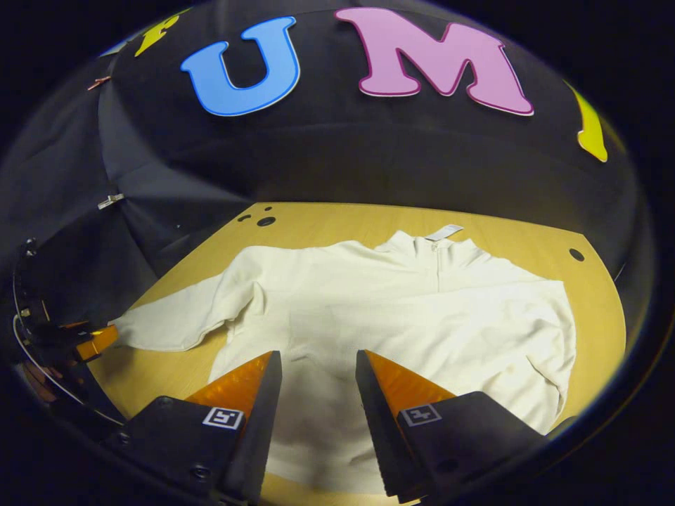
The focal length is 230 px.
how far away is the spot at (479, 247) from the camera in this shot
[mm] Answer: around 415 mm
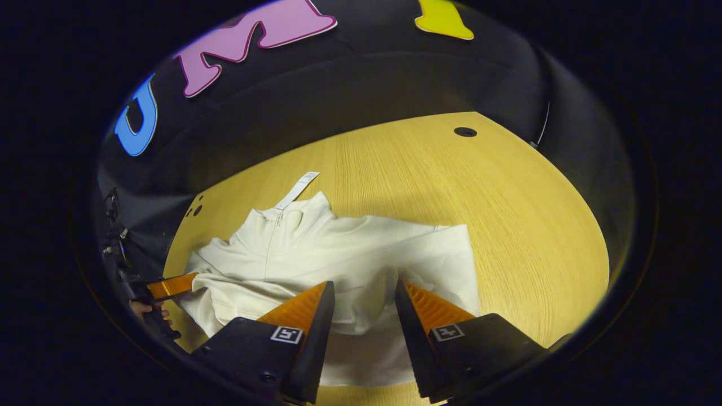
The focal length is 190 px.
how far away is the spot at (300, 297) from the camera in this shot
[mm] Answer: around 117 mm
